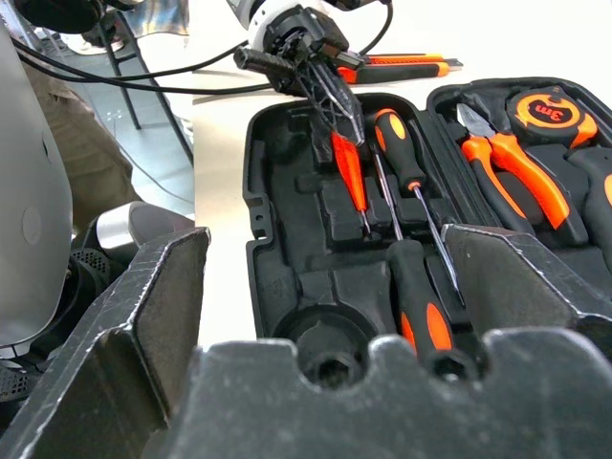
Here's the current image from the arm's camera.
<question>Relative to the camera, is the surface at (288, 311) farther off than the red screwdriver at (347, 169)?</question>
<answer>No.</answer>
<question>how far the red screwdriver at (347, 169) from the surface at (456, 315)</question>
<answer>Straight line: 12.0 cm.</answer>
<question>Tell me which of the surface at (250, 320) and the surface at (316, 408) sits nearer to the lens.</question>
<answer>Closer: the surface at (316, 408)</answer>
<question>Find the distance between the surface at (360, 294) and the camera.</question>
<answer>Close to 20.7 cm.</answer>
<question>The surface at (456, 315) or the surface at (229, 279): which one is farther away from the camera?</question>
<answer>My answer is the surface at (229, 279).</answer>
